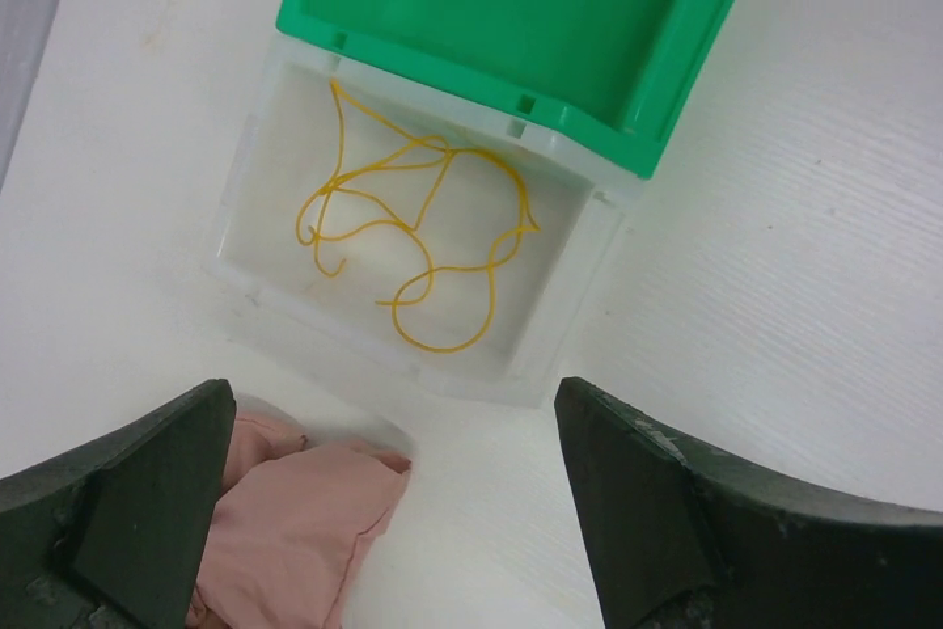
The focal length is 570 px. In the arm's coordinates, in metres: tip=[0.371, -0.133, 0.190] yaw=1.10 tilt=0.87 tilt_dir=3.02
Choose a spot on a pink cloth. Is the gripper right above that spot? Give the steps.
Pink cloth: pixel (308, 503)
Spot straight below the gripper: (515, 324)
Error right in the picture ≈ -0.105 m
Error up in the picture ≈ -0.100 m
Picture right, in the arm's axes = (cos(yaw), sin(yaw)) = (cos(1.10), sin(1.10)) = (0.454, 0.891)
Picture up, in the arm's axes = (-sin(yaw), cos(yaw)) = (-0.891, 0.454)
Move = error right × picture right + error up × picture up = -0.105 × (0.454, 0.891) + (-0.100) × (-0.891, 0.454) = (0.041, -0.139) m
Target = tip + move = (0.371, -0.133) + (0.041, -0.139) = (0.412, -0.272) m
Length of the move = √(0.041² + (-0.139)²) = 0.145 m
Lined up (within 0.02 m)? 0.145 ≥ 0.02, so no
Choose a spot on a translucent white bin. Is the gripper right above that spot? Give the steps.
Translucent white bin: pixel (570, 169)
Spot straight below the gripper: (515, 324)
Error right in the picture ≈ 0.034 m
Error up in the picture ≈ 0.071 m
Picture right, in the arm's axes = (cos(yaw), sin(yaw)) = (cos(1.10), sin(1.10)) = (0.454, 0.891)
Picture up, in the arm's axes = (-sin(yaw), cos(yaw)) = (-0.891, 0.454)
Move = error right × picture right + error up × picture up = 0.034 × (0.454, 0.891) + 0.071 × (-0.891, 0.454) = (-0.048, 0.063) m
Target = tip + move = (0.371, -0.133) + (-0.048, 0.063) = (0.323, -0.070) m
Length of the move = √((-0.048)² + 0.063²) = 0.079 m
Lined up (within 0.02 m)? 0.079 ≥ 0.02, so no
